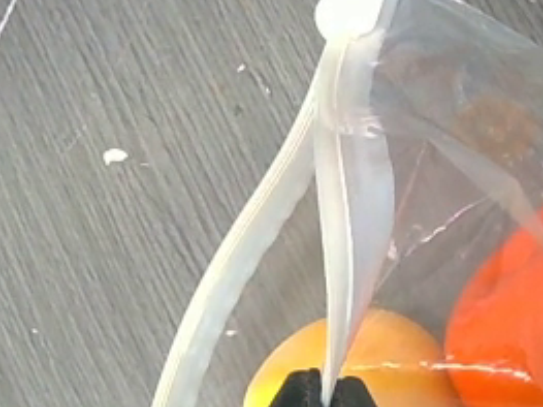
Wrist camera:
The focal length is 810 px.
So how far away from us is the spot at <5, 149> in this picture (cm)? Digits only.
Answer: 32.4
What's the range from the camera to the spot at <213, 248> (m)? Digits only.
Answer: 0.295
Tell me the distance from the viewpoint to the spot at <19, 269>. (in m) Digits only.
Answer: 0.316
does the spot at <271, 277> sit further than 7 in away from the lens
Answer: yep
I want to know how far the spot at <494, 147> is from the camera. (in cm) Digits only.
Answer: 26.5
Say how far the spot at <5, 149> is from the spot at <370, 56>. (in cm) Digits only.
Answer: 14.6
